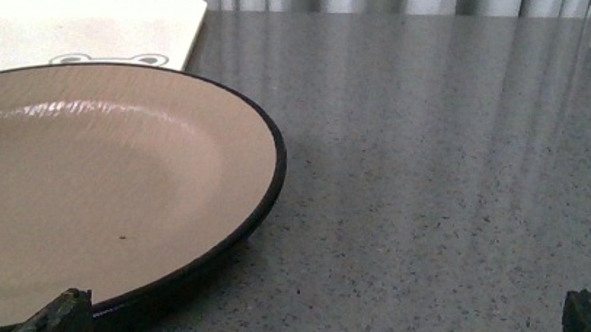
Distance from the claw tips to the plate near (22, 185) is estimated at 24.0 centimetres.
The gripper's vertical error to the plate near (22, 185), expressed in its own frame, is 8.3 centimetres down.
